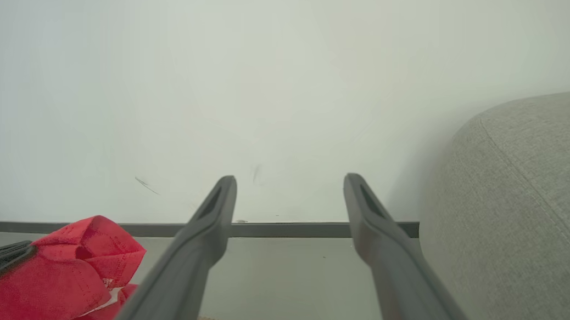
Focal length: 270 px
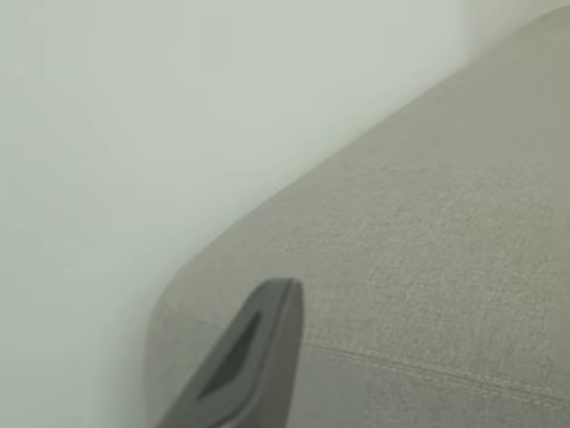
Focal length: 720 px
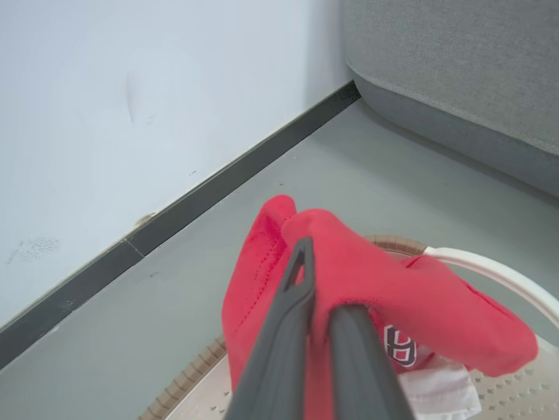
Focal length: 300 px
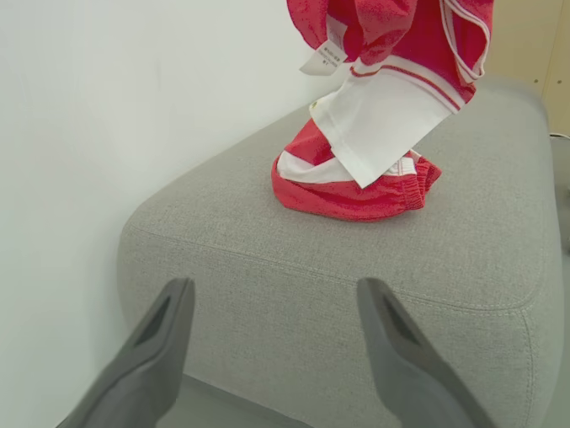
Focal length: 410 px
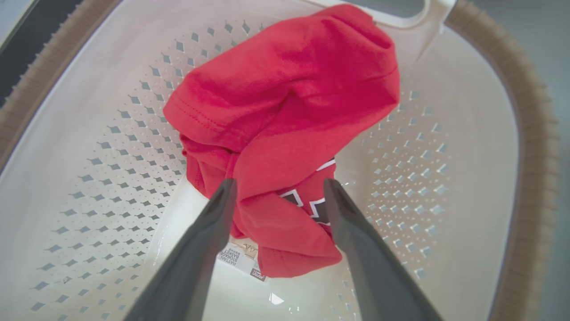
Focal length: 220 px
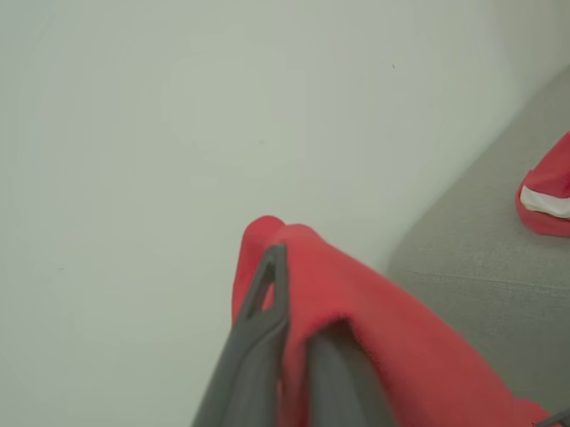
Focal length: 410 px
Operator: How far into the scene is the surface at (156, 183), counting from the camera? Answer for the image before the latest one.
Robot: Roughly 0.214 m
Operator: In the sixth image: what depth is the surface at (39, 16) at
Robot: Roughly 0.426 m
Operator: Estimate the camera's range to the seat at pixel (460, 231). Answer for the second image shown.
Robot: Roughly 0.510 m
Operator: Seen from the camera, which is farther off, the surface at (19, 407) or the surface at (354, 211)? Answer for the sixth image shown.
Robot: The surface at (354, 211)
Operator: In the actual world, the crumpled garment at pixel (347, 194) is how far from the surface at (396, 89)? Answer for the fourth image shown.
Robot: Roughly 0.114 m
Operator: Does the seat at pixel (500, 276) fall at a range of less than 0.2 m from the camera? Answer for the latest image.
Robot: Nope
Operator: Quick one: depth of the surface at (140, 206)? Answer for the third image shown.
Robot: Roughly 0.402 m
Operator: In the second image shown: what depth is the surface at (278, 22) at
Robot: Roughly 0.733 m
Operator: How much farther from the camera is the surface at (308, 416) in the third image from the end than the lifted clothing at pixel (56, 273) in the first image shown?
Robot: 0.275 m
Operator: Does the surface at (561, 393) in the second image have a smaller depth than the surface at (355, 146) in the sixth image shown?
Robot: Yep
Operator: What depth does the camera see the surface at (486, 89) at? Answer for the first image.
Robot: Roughly 0.360 m
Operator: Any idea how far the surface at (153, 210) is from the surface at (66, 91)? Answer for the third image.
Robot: Roughly 0.174 m
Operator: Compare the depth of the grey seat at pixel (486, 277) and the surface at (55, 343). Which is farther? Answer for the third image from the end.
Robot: The surface at (55, 343)
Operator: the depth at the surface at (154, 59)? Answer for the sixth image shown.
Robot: Roughly 0.501 m
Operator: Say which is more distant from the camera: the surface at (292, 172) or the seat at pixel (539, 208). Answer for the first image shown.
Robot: The surface at (292, 172)
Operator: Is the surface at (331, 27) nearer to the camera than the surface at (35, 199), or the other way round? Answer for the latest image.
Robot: The surface at (35, 199)
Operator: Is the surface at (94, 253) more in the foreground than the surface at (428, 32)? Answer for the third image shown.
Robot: Nope
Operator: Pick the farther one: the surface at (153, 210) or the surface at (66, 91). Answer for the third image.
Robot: The surface at (153, 210)
